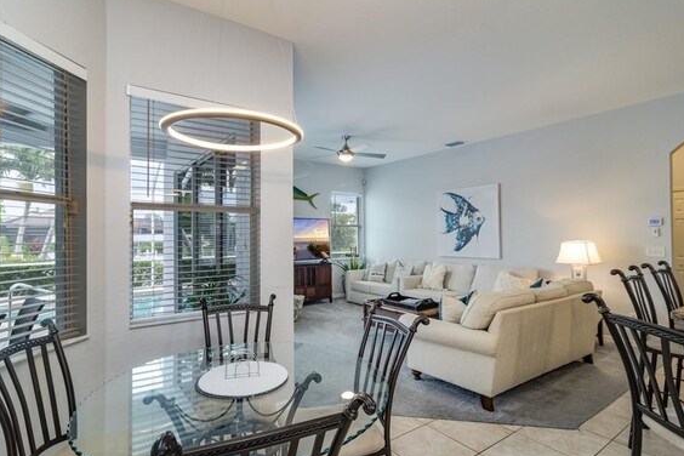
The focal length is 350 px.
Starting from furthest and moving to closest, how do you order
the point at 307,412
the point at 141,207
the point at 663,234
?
the point at 663,234 → the point at 141,207 → the point at 307,412

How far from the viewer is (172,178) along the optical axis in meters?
2.44

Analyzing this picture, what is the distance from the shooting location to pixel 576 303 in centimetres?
351

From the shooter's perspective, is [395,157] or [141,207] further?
[395,157]

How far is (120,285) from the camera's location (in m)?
2.18

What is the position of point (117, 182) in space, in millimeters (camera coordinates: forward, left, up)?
(2189, 1462, 294)

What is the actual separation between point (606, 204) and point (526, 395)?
3.20 meters

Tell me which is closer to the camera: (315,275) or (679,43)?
(679,43)

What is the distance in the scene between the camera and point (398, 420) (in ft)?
8.69

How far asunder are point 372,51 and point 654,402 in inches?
146

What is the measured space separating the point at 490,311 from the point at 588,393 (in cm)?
126

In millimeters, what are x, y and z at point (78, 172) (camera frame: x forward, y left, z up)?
(2040, 1605, 334)

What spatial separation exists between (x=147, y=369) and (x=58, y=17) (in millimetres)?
2046

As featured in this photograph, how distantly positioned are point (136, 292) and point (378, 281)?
5275 mm

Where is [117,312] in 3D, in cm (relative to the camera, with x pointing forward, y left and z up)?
(217, 146, -55)

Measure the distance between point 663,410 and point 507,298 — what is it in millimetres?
1281

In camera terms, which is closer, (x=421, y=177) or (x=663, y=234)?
(x=663, y=234)

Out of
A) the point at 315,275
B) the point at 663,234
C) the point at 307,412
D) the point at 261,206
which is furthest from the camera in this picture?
the point at 315,275

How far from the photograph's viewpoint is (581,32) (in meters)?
2.97

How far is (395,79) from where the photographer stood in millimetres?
3759

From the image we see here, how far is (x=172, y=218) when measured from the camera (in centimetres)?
244

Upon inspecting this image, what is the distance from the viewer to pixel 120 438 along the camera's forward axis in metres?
1.27

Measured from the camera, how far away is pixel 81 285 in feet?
6.61
